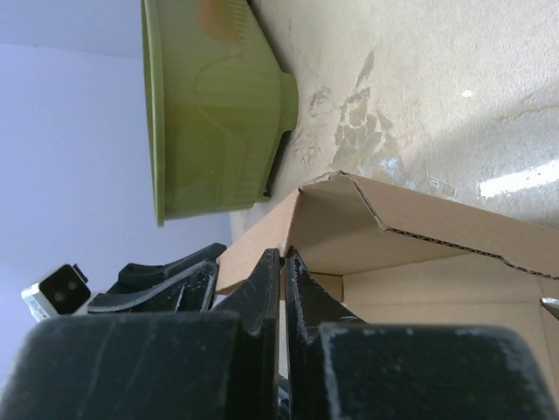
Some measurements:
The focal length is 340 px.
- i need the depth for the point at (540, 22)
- 7 inches
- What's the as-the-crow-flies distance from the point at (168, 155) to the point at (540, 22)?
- 13 inches
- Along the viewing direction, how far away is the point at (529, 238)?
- 5 inches
